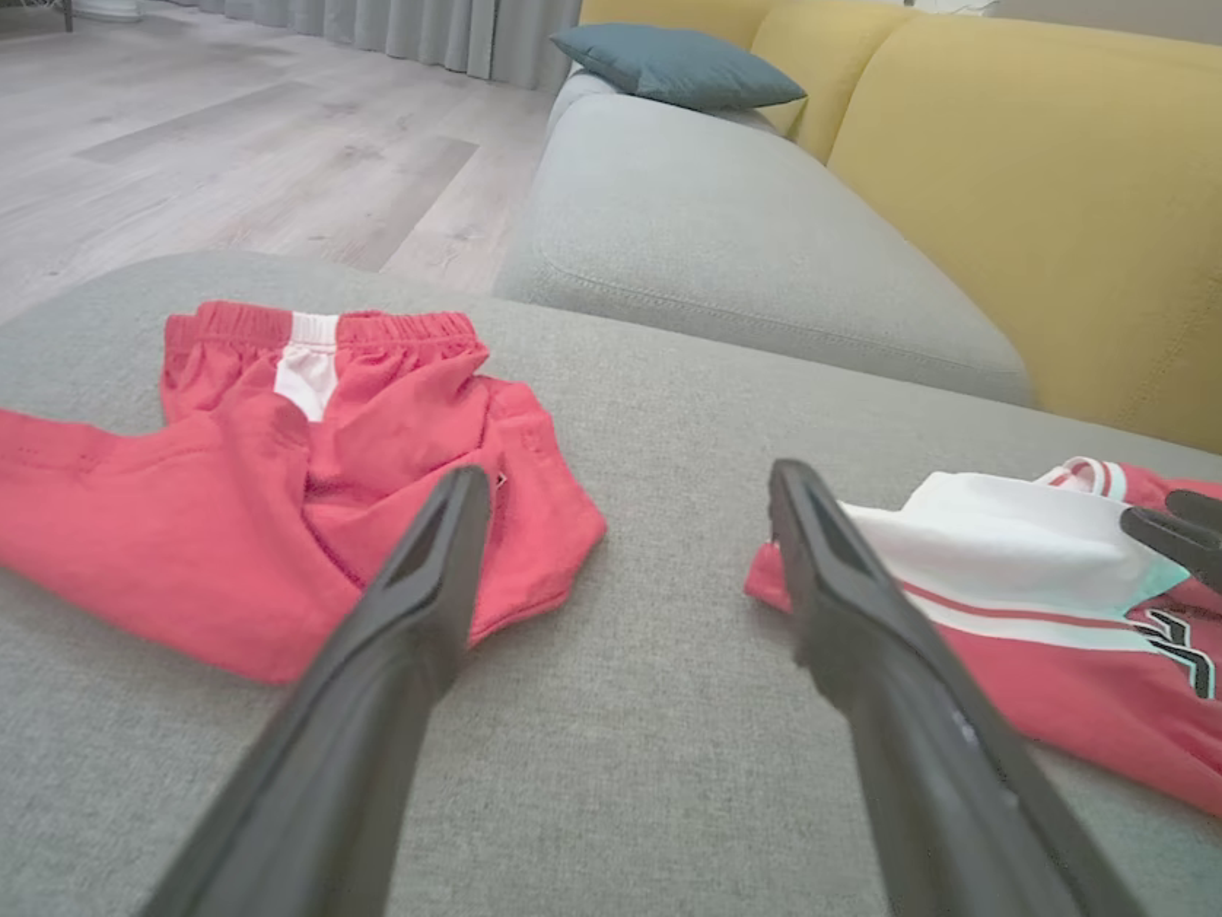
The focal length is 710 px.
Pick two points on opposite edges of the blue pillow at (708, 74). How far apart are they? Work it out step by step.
True size ≈ 64.5 cm
Edges: (554, 35), (804, 98)
Apparent size = √((804 − 554)² + (98 − 35)²) = 258 px
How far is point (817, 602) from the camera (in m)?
0.080
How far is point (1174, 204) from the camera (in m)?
0.646
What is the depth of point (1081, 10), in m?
1.322
